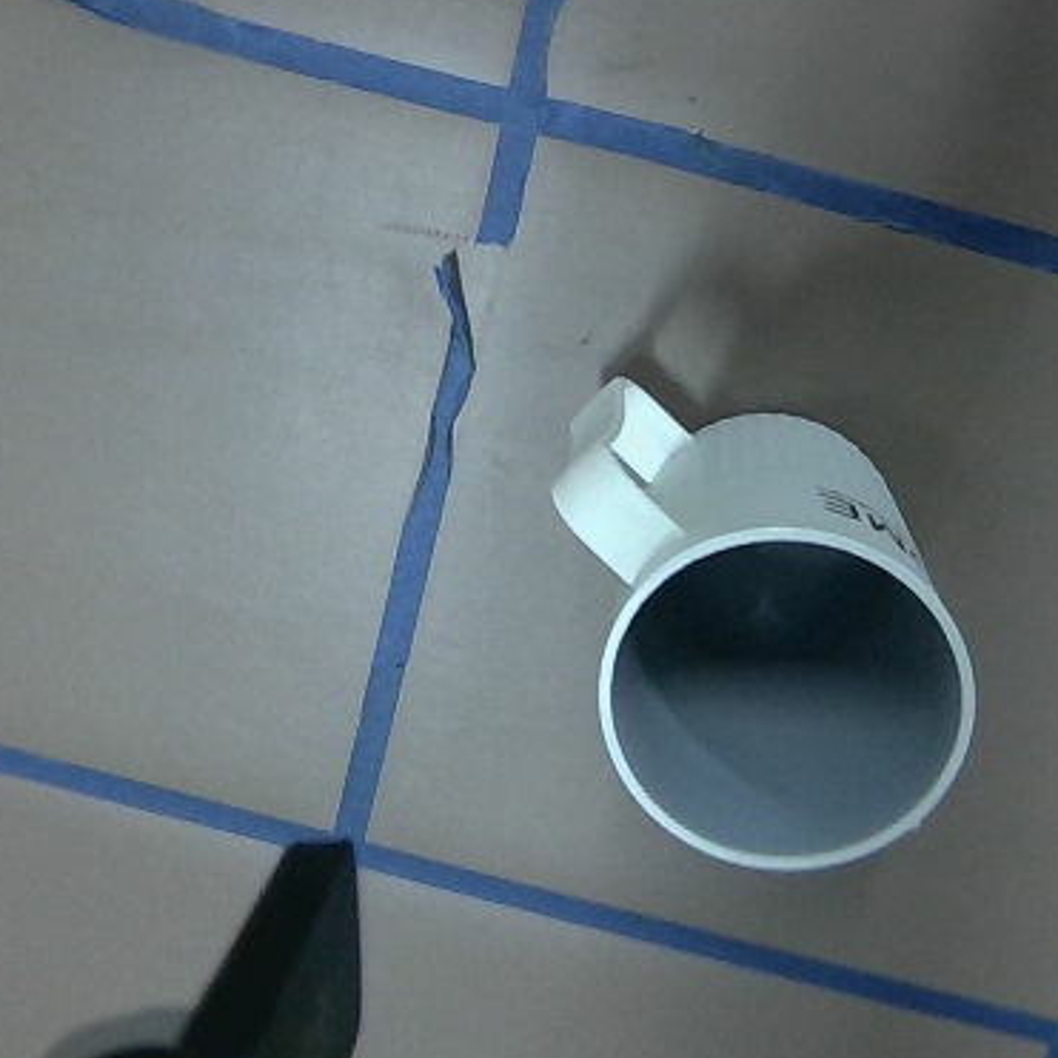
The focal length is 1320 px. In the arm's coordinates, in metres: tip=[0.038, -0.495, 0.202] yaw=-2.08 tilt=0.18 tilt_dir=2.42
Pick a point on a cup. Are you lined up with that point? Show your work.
Cup: at (785, 680)
Going straight down, the gripper lands at: (722, 392)
Gap right in the image ≈ 0.017 m
Gap up in the image ≈ -0.078 m
Image right, in the arm's axes = (cos(yaw), sin(yaw)) = (cos(-2.08), sin(-2.08)) = (-0.487, -0.873)
Image up, in the arm's axes = (-sin(yaw), cos(yaw)) = (0.873, -0.487)
Move = gap right × image right + gap up × image up = 0.017 × (-0.487, -0.873) + (-0.078) × (0.873, -0.487) = (-0.076, 0.023) m
Target = tip + move = (0.038, -0.495) + (-0.076, 0.023) = (-0.038, -0.472) m
Distance to move = √((-0.076)² + 0.023²) = 0.079 m
Lined up (within 0.02 m)? 0.079 ≥ 0.02, so no
